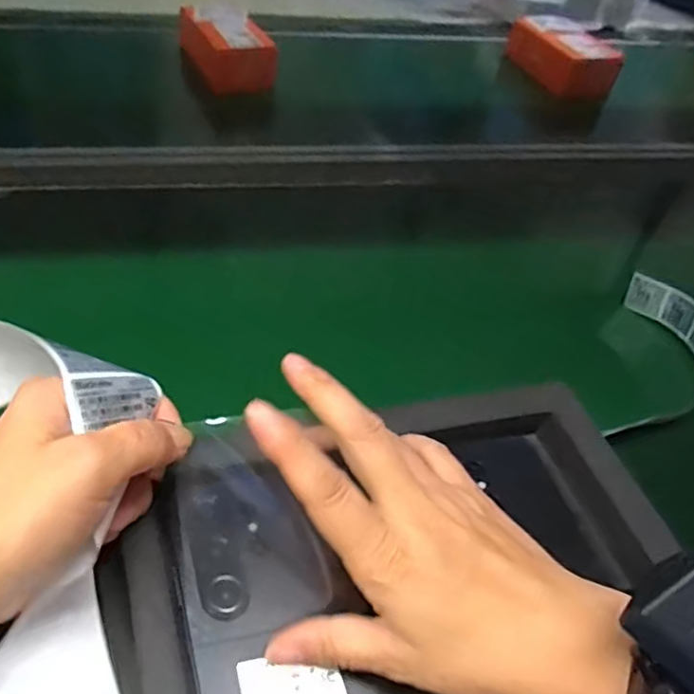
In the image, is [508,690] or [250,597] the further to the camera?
[250,597]

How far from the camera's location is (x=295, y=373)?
0.854 ft

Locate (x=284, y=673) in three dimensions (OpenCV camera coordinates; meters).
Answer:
(-0.025, 0.132, 0.236)

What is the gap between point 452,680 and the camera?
8.51 inches

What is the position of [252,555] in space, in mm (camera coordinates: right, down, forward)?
(-43, 94, 265)

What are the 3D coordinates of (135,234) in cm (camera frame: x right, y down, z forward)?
(-26.3, -13.6, 74.5)

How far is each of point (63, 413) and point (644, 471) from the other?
2.883ft

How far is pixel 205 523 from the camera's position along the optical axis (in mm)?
264

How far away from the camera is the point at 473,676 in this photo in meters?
0.213

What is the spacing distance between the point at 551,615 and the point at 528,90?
3.705ft

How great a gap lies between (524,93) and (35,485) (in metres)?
1.188

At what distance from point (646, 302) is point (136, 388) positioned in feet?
1.951

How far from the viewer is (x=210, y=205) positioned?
766 mm

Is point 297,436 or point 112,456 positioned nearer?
point 112,456

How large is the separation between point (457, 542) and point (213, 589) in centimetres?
10.4

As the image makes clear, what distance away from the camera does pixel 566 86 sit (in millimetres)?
1100

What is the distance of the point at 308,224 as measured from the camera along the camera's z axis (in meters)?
0.821

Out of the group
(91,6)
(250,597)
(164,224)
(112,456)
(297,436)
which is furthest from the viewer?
(91,6)

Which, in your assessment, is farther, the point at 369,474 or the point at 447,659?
the point at 369,474

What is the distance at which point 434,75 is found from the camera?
131.9 centimetres

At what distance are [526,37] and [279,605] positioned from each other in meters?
1.114

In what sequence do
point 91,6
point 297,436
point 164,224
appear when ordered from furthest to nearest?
1. point 91,6
2. point 164,224
3. point 297,436

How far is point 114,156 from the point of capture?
0.753 m
